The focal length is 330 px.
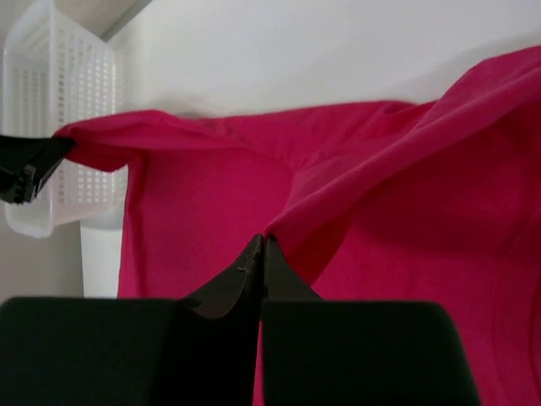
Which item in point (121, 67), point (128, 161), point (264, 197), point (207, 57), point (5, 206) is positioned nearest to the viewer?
point (264, 197)

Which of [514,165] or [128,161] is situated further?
[128,161]

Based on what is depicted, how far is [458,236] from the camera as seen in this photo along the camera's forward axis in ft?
0.762

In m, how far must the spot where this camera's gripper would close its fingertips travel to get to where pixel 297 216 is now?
0.021

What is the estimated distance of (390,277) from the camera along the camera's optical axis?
0.860 ft

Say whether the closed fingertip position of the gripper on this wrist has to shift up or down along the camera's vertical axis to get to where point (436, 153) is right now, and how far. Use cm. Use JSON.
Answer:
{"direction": "up", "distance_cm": 5.2}

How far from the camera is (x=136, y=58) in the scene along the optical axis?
1.679 ft

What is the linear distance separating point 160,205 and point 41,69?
1.411 ft

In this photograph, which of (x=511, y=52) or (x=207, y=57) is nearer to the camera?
(x=511, y=52)

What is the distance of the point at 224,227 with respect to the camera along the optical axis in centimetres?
38.5

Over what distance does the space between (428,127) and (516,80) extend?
56 millimetres

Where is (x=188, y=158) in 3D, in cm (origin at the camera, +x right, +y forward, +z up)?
(-11.6, 42.7, 5.4)

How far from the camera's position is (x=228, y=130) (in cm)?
36.3

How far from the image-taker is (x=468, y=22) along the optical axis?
0.227 metres

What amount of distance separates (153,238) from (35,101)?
412 mm

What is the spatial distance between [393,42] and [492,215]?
5.89 inches

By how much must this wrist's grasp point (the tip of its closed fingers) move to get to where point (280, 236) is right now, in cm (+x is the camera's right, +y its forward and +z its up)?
(0.7, 0.4, 0.3)

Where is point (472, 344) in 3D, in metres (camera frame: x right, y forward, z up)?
(0.134, 0.227, -0.100)

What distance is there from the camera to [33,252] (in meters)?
0.649

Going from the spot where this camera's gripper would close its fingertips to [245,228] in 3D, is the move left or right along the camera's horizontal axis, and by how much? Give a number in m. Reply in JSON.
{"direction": "left", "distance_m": 0.030}

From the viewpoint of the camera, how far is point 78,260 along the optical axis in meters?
0.705

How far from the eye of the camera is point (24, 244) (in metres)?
0.639

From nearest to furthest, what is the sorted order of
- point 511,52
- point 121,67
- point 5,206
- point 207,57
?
1. point 511,52
2. point 207,57
3. point 121,67
4. point 5,206

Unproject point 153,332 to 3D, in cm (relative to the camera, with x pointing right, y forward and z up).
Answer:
(-1.2, 3.2, -1.3)

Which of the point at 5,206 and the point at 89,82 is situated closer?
the point at 89,82

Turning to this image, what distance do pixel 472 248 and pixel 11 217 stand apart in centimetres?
72.4

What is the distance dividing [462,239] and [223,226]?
0.247 metres
